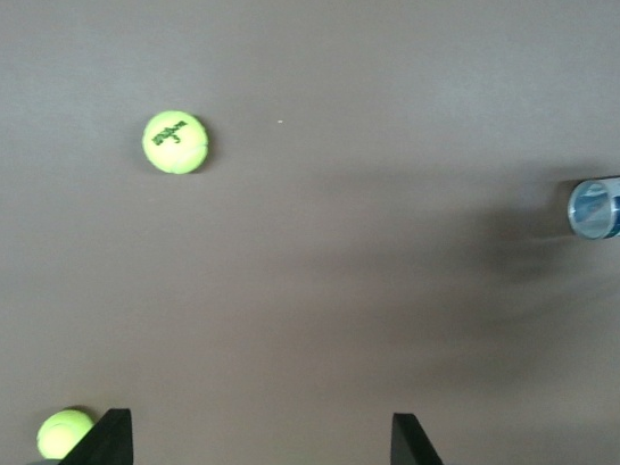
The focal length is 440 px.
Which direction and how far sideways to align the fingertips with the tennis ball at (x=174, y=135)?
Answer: Maybe 11 cm to the left.
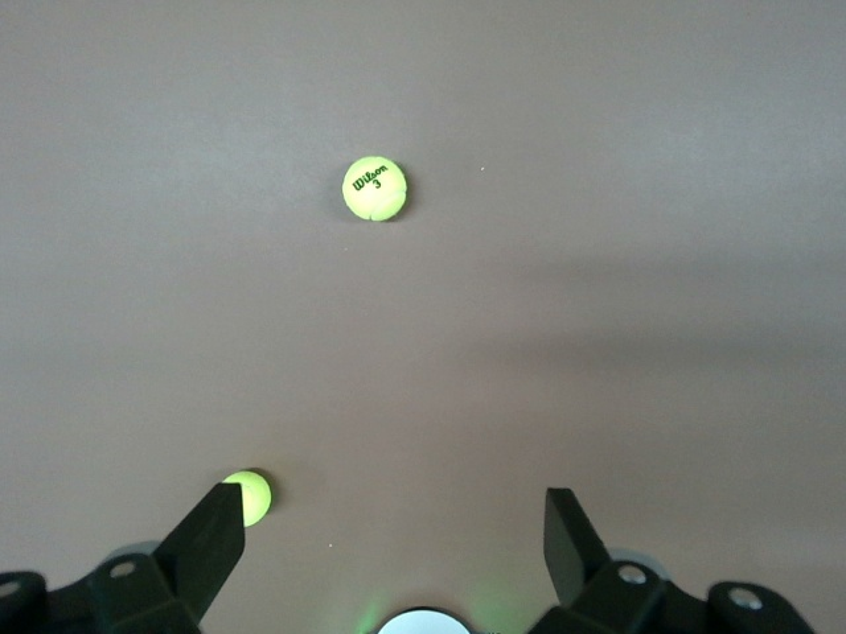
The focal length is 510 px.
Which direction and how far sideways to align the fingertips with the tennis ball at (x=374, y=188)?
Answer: Maybe 4 cm to the left.
